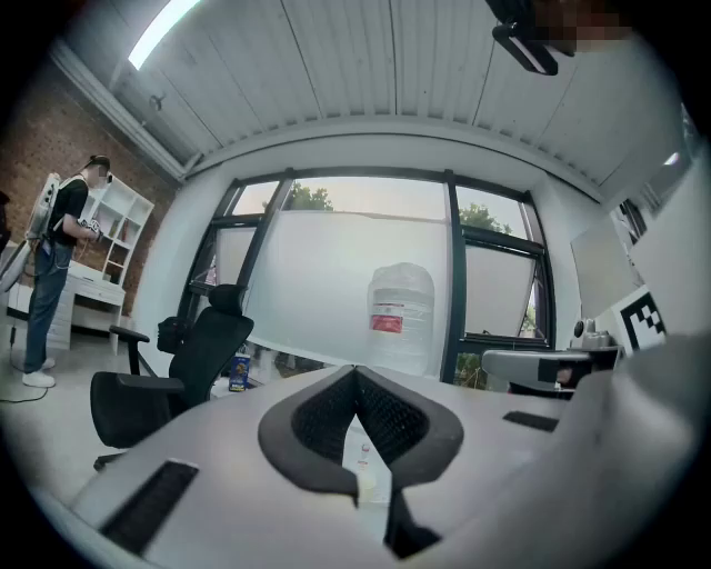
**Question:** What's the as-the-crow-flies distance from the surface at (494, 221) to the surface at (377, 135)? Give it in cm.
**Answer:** roughly 125.6 centimetres

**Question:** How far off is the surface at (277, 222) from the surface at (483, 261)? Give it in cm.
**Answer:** roughly 180.1 centimetres

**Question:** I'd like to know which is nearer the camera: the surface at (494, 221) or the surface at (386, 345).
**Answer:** the surface at (386, 345)

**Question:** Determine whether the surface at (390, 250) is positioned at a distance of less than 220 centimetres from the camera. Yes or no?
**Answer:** yes

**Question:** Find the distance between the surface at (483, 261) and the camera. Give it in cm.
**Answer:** roughly 109.0 centimetres

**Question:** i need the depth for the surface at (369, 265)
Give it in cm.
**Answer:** roughly 121.4 centimetres

